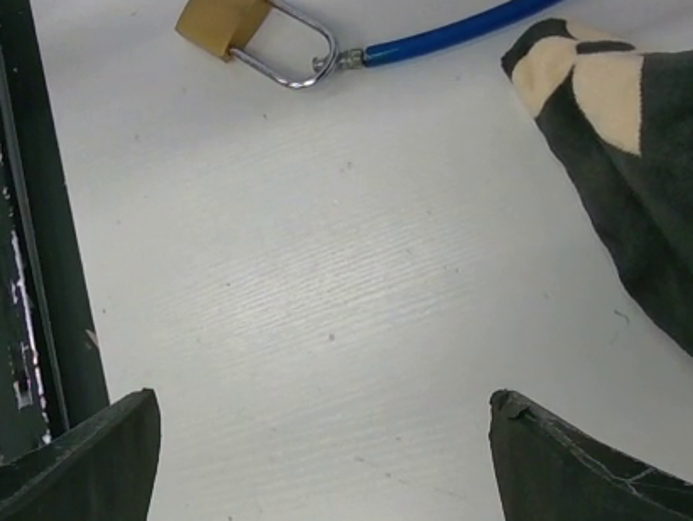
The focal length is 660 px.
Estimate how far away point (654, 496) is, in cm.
8.7
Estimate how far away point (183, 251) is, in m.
0.422
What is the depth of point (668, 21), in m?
0.365
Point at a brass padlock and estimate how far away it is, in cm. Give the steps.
Location: (234, 0)
Edges: (246, 63), (281, 0)
Apparent size = √((281 − 246)² + (63 − 0)²) = 72 px
True size ≈ 4.8 cm
Distance from the camera = focal length × true size / apparent size = 660 × 4.8 / 72 = 44.0 cm
